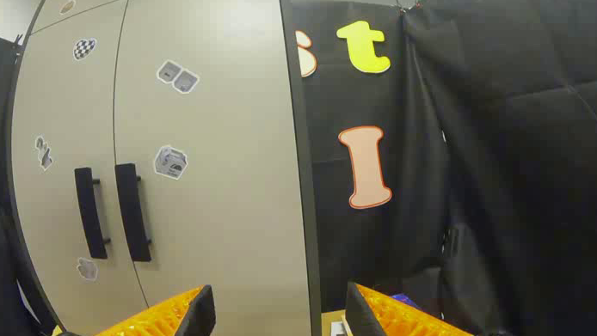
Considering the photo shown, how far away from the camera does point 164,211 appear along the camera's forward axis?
33.4cm

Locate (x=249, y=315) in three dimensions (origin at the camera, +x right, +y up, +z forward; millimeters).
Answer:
(-68, -247, 349)

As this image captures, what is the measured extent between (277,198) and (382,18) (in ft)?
3.619

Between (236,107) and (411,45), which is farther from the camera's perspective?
(411,45)

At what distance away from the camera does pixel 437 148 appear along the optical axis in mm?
922

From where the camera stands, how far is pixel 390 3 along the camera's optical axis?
102.2cm

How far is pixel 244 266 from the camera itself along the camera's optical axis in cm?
34.6

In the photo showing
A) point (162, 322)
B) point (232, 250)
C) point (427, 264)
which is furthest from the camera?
point (427, 264)

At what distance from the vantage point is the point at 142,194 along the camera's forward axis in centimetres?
33.0

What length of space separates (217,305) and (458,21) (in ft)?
3.588

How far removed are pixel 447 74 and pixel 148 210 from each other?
3.225 feet

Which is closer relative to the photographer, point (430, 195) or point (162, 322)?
point (162, 322)

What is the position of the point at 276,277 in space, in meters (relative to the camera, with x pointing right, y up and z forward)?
(-0.028, -0.170, 0.350)

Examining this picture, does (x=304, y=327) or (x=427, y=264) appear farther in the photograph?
(x=427, y=264)

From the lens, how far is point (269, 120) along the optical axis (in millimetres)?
344

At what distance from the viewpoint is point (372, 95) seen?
3.186ft

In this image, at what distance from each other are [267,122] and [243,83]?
0.067 m

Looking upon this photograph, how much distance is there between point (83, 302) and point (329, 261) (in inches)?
30.70

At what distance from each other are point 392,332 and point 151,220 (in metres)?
0.339

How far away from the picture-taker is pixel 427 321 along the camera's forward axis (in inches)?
3.73

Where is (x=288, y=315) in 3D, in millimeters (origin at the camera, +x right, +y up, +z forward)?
(-11, -247, 354)

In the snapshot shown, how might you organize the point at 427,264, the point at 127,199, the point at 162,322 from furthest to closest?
1. the point at 427,264
2. the point at 127,199
3. the point at 162,322

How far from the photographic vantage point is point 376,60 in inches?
38.82
